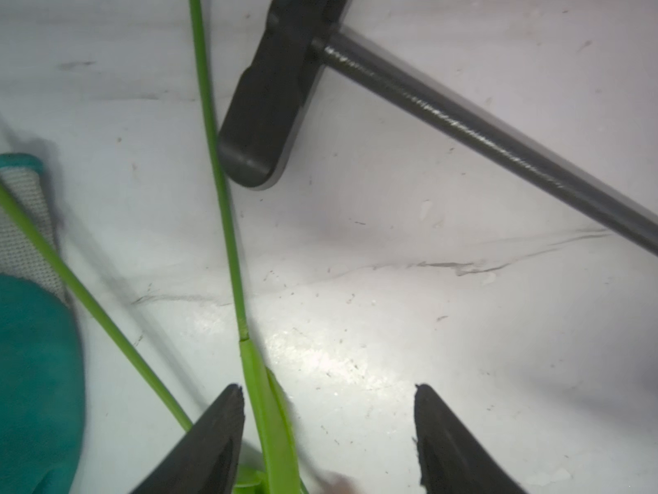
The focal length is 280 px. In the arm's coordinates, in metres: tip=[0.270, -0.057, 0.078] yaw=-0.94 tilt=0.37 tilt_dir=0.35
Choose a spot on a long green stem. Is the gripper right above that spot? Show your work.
Long green stem: at (5, 194)
Going straight down, the gripper lands at: (321, 325)
Error right in the picture ~ -0.137 m
Error up in the picture ~ 0.068 m
Picture right, in the arm's axes = (cos(yaw), sin(yaw)) = (cos(-0.94), sin(-0.94)) = (0.590, -0.808)
Picture up, in the arm's axes = (-sin(yaw), cos(yaw)) = (0.808, 0.590)
Move = error right * picture right + error up * picture up = -0.137 * (0.590, -0.808) + 0.068 * (0.808, 0.590) = (-0.026, 0.151) m
New position = tip + move = (0.270, -0.057) + (-0.026, 0.151) = (0.244, 0.094) m
Length of the move = sqrt((-0.026)**2 + 0.151**2) = 0.153 m
Lined up (within 0.02 m)? 0.153 >= 0.02, so no
